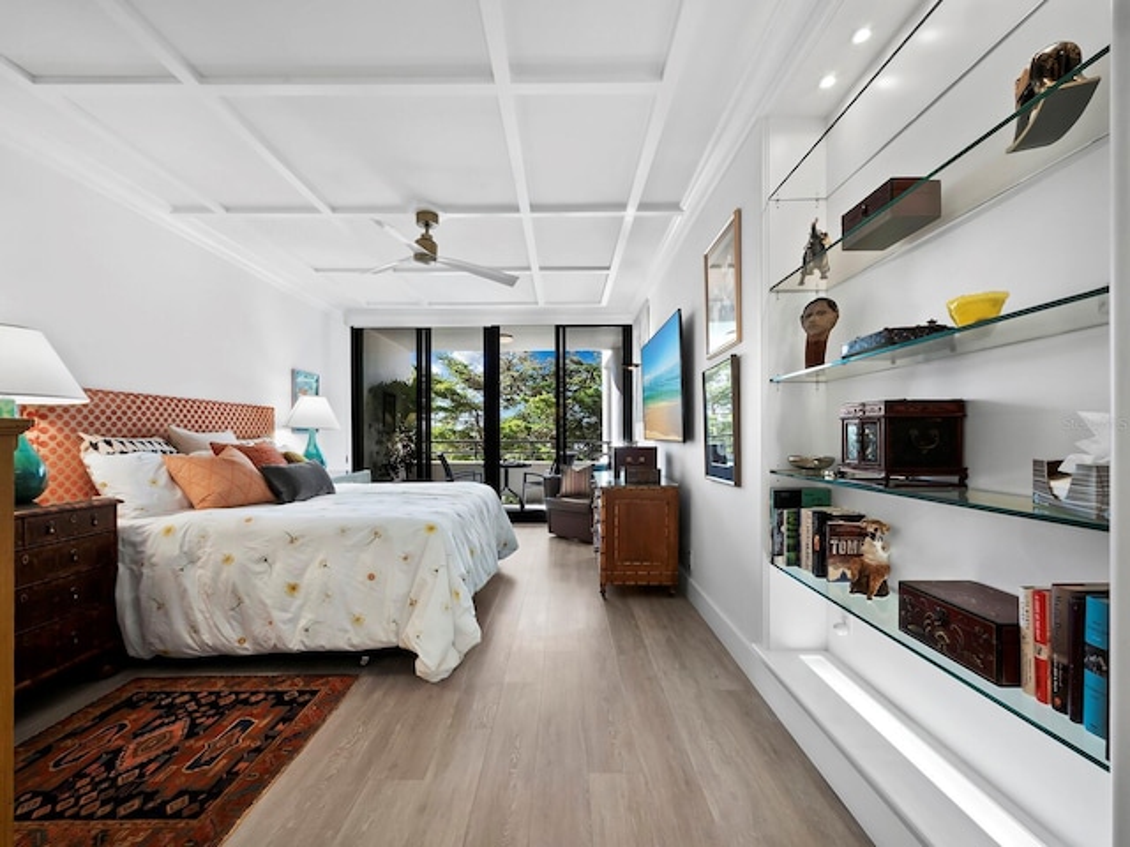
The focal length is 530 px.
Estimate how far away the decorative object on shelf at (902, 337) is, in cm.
148.7
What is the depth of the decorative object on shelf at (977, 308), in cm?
127.5
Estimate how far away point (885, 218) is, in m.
1.590
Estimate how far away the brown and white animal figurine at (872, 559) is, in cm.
179.3
